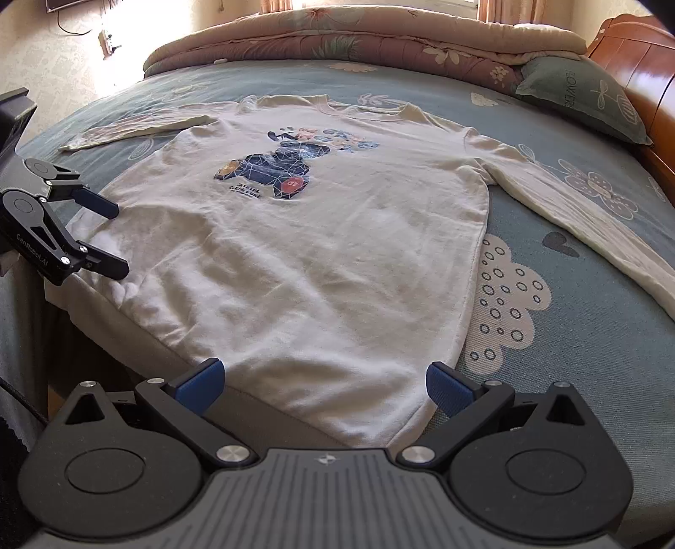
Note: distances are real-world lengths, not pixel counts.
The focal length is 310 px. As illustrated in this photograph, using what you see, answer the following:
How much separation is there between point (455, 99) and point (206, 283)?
63.0 cm

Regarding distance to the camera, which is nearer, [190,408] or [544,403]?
[544,403]

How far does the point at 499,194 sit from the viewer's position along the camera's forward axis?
288mm

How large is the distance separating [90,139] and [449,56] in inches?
39.45

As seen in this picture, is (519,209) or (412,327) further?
(519,209)

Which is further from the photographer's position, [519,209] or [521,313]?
[519,209]

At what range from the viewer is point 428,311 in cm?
19.5

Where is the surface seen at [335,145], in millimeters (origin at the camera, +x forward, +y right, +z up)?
(350, 11, 173)

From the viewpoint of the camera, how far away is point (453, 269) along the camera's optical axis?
215 mm

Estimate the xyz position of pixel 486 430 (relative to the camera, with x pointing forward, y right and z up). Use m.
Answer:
(0.067, 0.041, -0.036)

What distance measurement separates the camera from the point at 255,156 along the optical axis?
32.8 centimetres

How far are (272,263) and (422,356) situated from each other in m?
0.12

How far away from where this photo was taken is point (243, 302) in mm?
201

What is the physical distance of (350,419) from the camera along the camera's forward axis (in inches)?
5.92

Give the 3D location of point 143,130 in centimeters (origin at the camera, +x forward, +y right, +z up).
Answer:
(42.9, -31.8, 27.8)

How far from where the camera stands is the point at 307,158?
0.33 meters

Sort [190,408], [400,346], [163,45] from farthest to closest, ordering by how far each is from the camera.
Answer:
[163,45], [400,346], [190,408]

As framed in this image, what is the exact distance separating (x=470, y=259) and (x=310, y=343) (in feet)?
0.44

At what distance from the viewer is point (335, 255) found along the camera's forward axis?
0.739 feet

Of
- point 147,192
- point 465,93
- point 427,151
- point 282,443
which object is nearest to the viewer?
point 282,443

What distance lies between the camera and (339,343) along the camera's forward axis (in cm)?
18.0

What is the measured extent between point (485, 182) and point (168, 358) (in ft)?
1.08

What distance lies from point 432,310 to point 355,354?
0.06 meters
